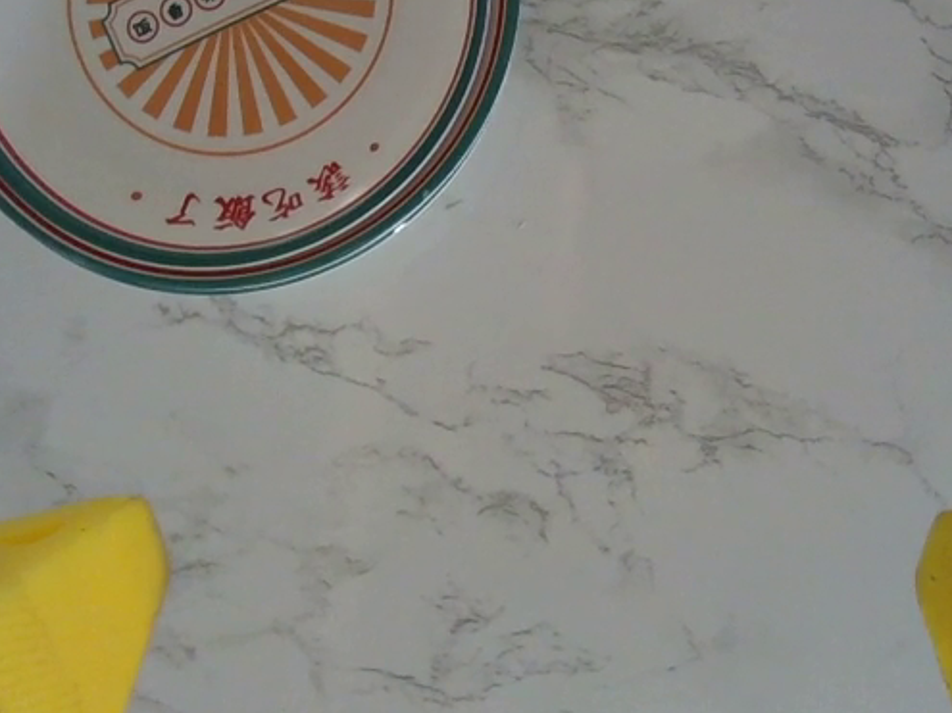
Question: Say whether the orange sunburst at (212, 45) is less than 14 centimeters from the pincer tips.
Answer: No.

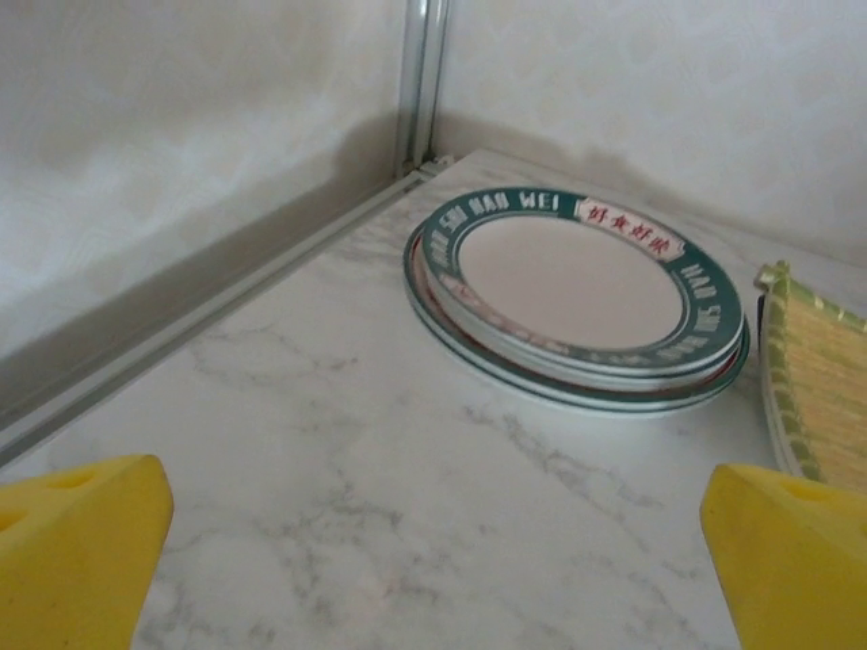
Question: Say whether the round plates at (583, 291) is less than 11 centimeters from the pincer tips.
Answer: No.

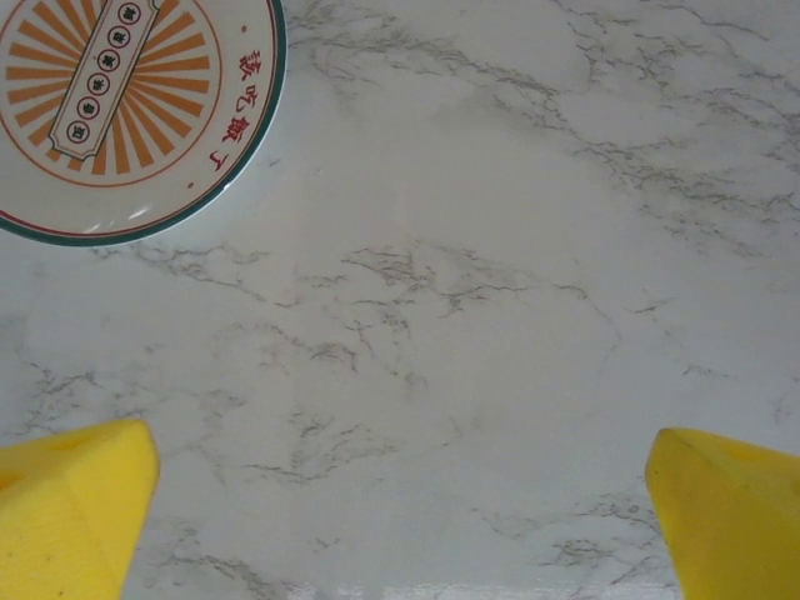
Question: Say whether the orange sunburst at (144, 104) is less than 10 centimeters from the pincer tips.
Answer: No.

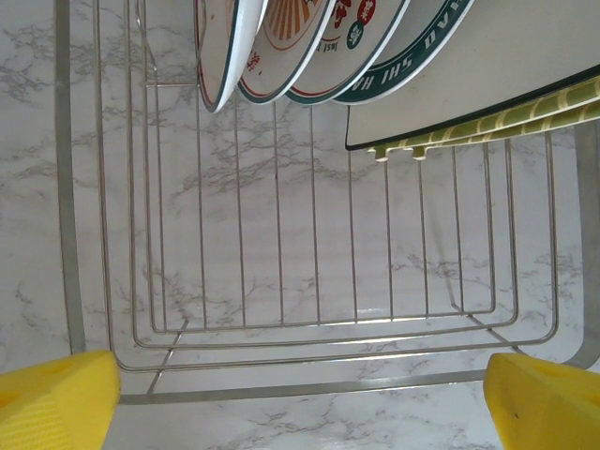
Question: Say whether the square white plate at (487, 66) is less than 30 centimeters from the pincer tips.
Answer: Yes.

